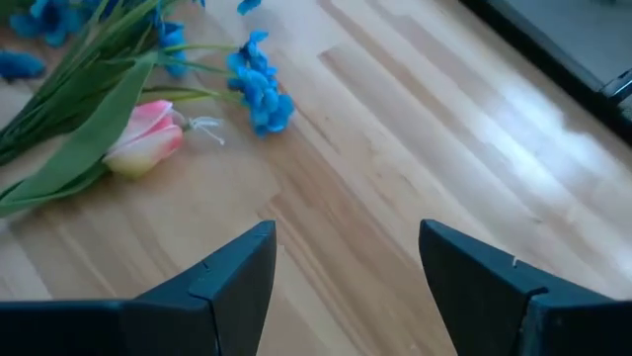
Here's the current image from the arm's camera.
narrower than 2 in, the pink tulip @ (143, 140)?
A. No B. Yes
B.
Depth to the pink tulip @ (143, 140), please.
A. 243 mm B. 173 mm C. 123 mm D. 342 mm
B.
